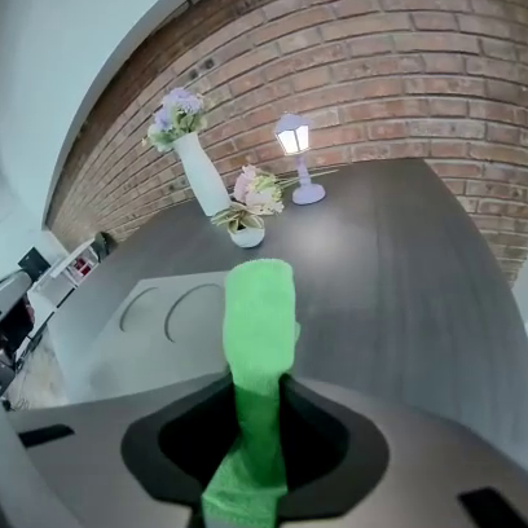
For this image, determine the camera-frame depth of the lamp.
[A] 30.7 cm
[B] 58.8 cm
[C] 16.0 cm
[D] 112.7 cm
A

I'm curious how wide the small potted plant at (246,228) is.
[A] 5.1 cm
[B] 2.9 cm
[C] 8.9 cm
A

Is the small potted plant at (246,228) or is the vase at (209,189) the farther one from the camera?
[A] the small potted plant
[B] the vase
B

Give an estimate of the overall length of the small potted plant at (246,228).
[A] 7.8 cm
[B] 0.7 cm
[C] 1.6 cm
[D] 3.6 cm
A

